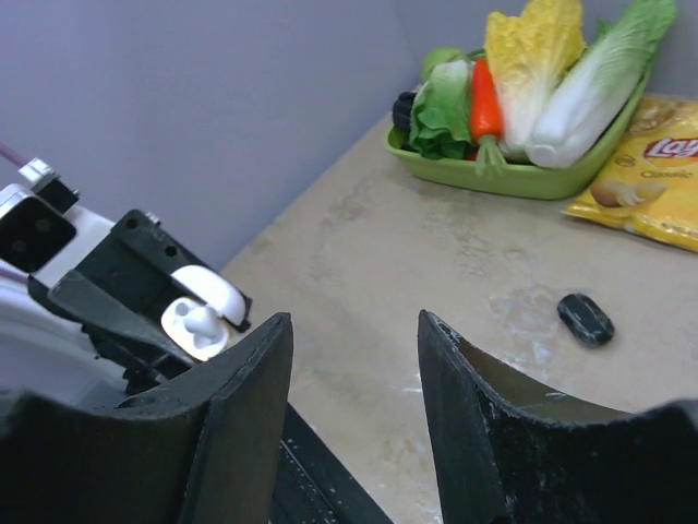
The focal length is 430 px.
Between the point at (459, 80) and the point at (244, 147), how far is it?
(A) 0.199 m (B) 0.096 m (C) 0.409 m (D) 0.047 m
C
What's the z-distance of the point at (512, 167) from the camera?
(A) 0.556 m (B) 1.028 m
A
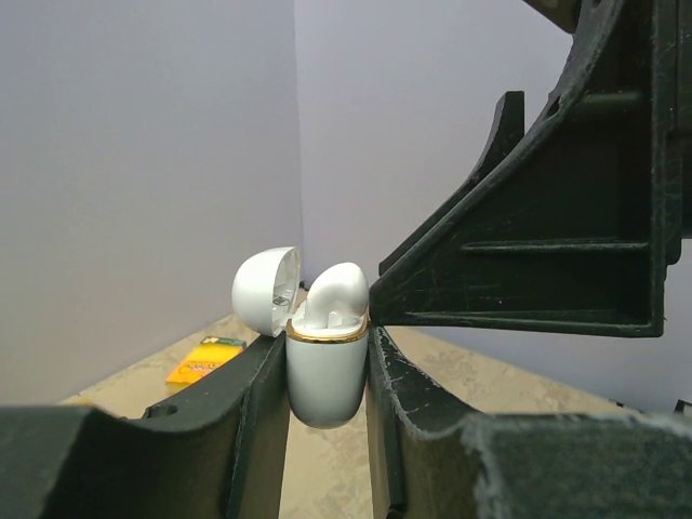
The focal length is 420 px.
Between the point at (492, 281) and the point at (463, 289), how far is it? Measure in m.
0.009 m.
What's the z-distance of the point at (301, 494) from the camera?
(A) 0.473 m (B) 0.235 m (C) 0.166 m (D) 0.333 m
A
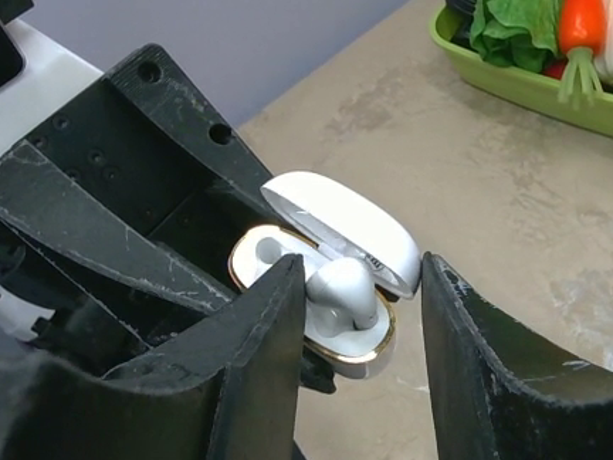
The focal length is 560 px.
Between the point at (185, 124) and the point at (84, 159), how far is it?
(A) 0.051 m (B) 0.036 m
B
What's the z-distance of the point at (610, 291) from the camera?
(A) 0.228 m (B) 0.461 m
B
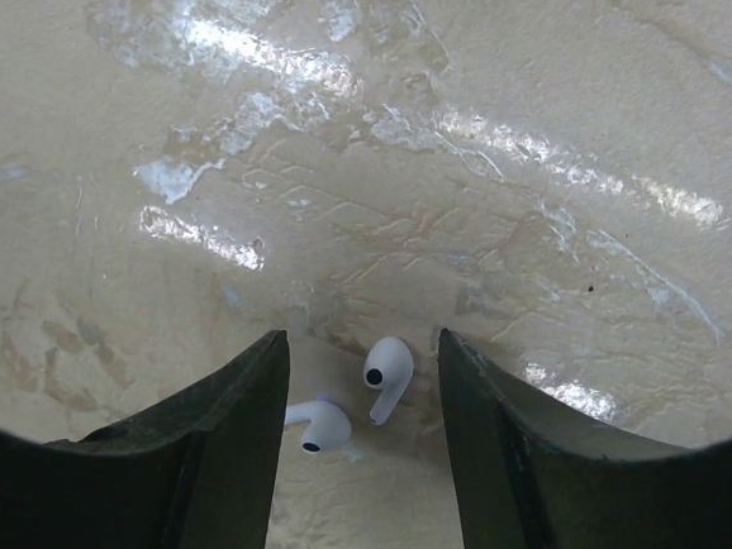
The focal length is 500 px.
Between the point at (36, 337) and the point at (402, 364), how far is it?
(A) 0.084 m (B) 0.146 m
B
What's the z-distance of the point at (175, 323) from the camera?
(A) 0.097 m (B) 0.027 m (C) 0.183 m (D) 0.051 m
C
